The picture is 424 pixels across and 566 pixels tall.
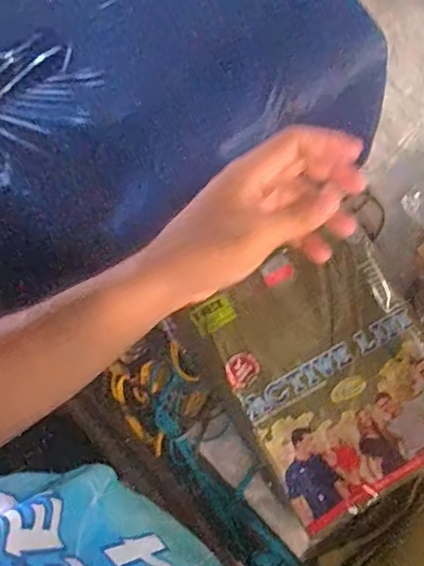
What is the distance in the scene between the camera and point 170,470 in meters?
0.59

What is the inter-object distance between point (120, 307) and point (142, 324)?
26mm

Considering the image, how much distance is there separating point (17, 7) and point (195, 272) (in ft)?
1.06

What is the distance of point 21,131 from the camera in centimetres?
49.2

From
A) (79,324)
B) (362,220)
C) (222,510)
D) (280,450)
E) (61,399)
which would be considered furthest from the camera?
(362,220)

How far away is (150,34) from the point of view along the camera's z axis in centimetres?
51.1

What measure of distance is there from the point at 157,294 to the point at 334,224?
13.2cm

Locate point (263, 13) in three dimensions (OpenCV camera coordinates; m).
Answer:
(0.050, -0.239, 0.519)

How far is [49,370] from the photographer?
40.2cm

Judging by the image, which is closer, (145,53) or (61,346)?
(61,346)

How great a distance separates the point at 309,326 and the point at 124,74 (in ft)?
0.94

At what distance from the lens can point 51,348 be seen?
1.286 ft

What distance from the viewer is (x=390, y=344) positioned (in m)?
0.52

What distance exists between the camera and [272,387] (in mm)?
520

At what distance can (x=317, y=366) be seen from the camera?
0.52 meters

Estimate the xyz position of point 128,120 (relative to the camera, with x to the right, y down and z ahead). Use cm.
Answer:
(-6.6, -13.3, 49.5)

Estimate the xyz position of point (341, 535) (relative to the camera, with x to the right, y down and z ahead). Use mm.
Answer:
(136, 267, 530)

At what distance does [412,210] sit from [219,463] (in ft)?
1.13

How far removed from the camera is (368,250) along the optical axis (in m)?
0.54

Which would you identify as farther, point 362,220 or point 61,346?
point 362,220

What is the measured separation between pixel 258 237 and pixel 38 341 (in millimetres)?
170

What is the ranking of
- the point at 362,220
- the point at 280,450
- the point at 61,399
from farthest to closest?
the point at 362,220 > the point at 280,450 > the point at 61,399
